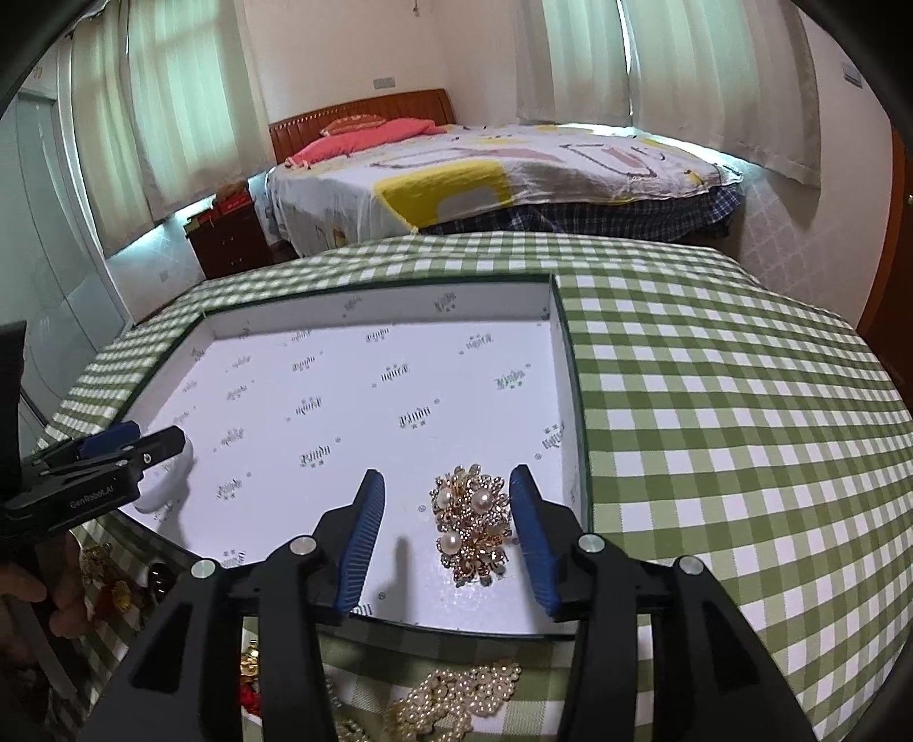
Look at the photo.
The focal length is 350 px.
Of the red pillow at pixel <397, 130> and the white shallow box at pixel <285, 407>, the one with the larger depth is the red pillow.
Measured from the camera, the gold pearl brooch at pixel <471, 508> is thirteen centimetres away.
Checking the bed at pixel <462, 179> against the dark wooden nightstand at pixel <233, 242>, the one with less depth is the bed.
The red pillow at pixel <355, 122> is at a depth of one hundred sixty-two centimetres.
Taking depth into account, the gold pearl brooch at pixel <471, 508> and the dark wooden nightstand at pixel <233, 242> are two hundred twenty-one centimetres apart.
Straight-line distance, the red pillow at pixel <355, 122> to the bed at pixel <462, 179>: one hundred eighty-six centimetres.
